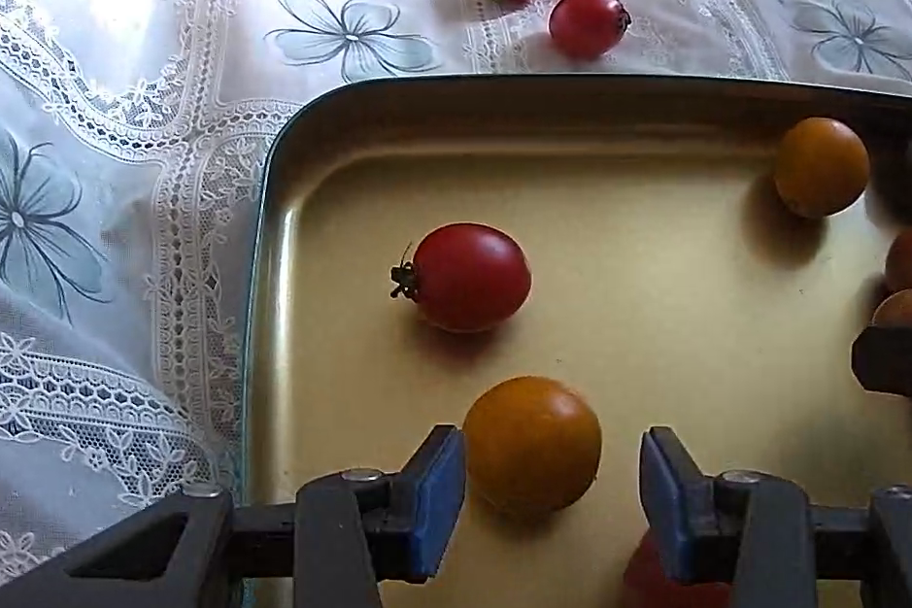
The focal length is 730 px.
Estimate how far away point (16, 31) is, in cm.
19.4
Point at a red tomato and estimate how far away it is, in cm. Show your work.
Location: (465, 278)
Edges: (421, 242), (514, 315)
Apparent size = sqrt((514 - 421)^2 + (315 - 242)^2) = 118 px
True size ≈ 3.7 cm
Distance from the camera = focal length * true size / apparent size = 730 * 3.7 / 118 = 22.9 cm
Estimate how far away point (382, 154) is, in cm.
26.3
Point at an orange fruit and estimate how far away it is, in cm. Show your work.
Location: (534, 456)
Edges: (524, 376), (544, 517)
Apparent size = sqrt((544 - 524)^2 + (517 - 376)^2) = 142 px
True size ≈ 4.0 cm
Distance from the camera = focal length * true size / apparent size = 730 * 4.0 / 142 = 20.6 cm
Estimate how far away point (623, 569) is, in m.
0.20
